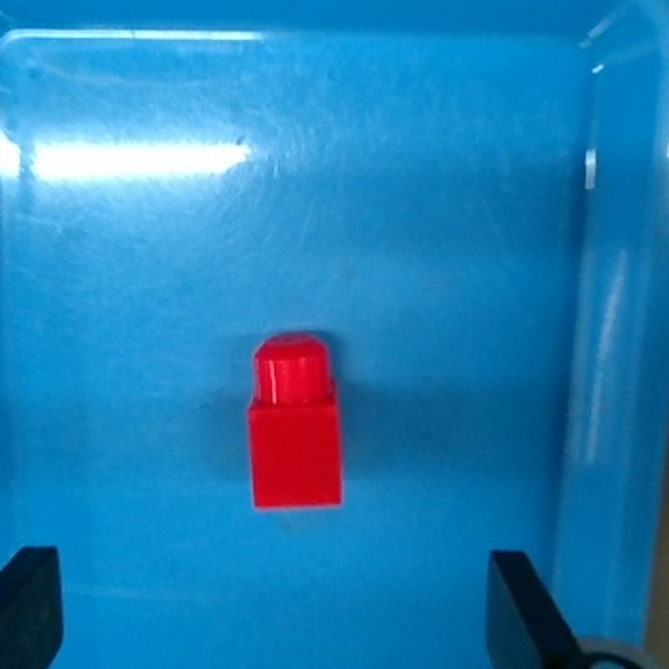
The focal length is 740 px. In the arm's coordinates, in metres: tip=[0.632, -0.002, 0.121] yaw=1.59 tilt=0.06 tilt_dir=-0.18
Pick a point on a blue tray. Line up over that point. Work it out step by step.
Blue tray: at (176, 150)
Going straight down, the gripper lands at: (292, 463)
Offset right in the picture ≈ -0.039 m
Offset up in the picture ≈ 0.107 m
Picture right, in the arm's axes = (cos(yaw), sin(yaw)) = (cos(1.59), sin(1.59)) = (-0.019, 1.000)
Picture up, in the arm's axes = (-sin(yaw), cos(yaw)) = (-1.000, -0.019)
Move = offset right × picture right + offset up × picture up = -0.039 × (-0.019, 1.000) + 0.107 × (-1.000, -0.019) = (-0.106, -0.041) m
New position = tip + move = (0.632, -0.002) + (-0.106, -0.041) = (0.526, -0.043) m
Distance to move = √((-0.106)² + (-0.041)²) = 0.114 m
Already lined up (within 0.02 m)? 0.114 ≥ 0.02, so no
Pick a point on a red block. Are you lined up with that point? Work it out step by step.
Red block: at (295, 409)
Going straight down, the gripper lands at: (292, 463)
Offset right in the picture ≈ 0.002 m
Offset up in the picture ≈ 0.019 m
Picture right, in the arm's axes = (cos(yaw), sin(yaw)) = (cos(1.59), sin(1.59)) = (-0.019, 1.000)
Picture up, in the arm's axes = (-sin(yaw), cos(yaw)) = (-1.000, -0.019)
Move = offset right × picture right + offset up × picture up = 0.002 × (-0.019, 1.000) + 0.019 × (-1.000, -0.019) = (-0.019, 0.002) m
New position = tip + move = (0.632, -0.002) + (-0.019, 0.002) = (0.613, 0.000) m
Distance to move = √((-0.019)² + 0.002²) = 0.019 m
Lined up (within 0.02 m)? 0.019 < 0.02, so yes
